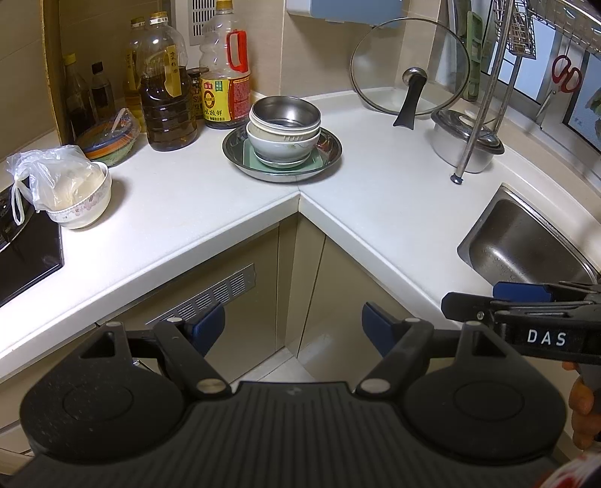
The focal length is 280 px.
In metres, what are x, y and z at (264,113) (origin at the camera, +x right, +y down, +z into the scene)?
(-0.051, -0.214, 0.444)

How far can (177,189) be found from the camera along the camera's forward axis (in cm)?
43.4

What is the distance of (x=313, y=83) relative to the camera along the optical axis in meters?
0.587

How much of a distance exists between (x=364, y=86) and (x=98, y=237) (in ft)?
2.455

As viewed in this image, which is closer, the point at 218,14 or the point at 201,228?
the point at 201,228

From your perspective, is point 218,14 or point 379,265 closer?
point 379,265

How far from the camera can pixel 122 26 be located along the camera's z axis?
0.439 m

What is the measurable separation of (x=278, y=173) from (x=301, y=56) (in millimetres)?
309

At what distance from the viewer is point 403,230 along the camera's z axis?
1.327 feet

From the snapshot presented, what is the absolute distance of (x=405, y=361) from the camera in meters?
0.069

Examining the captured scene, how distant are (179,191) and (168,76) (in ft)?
0.726

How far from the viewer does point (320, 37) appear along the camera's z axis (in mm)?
507

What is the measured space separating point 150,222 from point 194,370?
0.370 meters

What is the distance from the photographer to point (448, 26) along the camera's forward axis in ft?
1.774

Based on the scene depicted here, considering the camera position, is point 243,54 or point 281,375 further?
point 281,375

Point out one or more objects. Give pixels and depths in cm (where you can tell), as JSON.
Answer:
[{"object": "green square plate", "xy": [250, 158], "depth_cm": 47.9}, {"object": "round steel plate", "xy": [282, 175], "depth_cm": 42.8}, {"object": "steel bowl", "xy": [286, 111], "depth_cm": 46.4}, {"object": "glass lid", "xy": [409, 68]}, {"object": "plastic bag", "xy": [52, 176]}, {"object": "rack leg", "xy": [456, 179], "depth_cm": 51.3}]

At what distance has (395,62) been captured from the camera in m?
0.714

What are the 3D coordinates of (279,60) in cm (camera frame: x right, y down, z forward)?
(-3.1, -37.3, 50.1)
